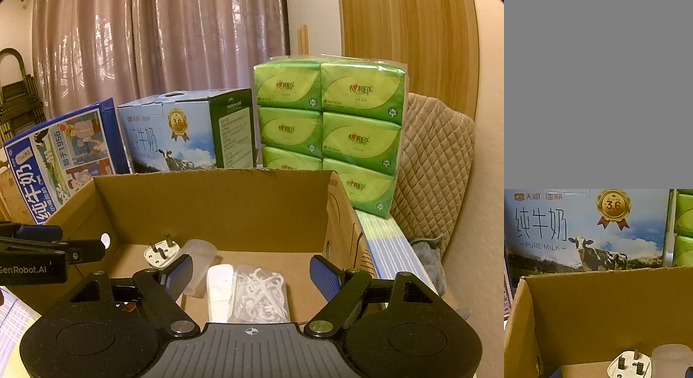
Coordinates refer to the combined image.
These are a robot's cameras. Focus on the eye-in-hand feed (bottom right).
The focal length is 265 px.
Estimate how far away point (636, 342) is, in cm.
31.1
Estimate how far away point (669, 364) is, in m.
0.290
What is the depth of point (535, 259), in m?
0.407
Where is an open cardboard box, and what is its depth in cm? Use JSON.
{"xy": [649, 309], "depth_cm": 28.4}
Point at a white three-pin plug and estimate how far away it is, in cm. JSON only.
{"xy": [629, 372], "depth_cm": 28.8}
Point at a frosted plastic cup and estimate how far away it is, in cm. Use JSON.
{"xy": [672, 374], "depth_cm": 28.0}
